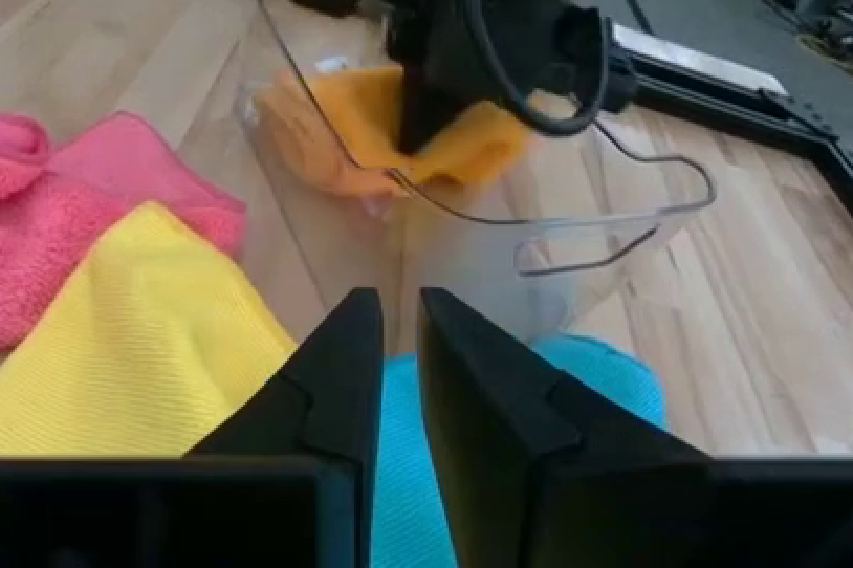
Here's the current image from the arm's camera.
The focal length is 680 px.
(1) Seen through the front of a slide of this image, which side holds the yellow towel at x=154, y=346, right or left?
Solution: Left
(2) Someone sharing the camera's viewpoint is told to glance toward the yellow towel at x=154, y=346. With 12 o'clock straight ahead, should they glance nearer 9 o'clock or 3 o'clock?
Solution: 9 o'clock
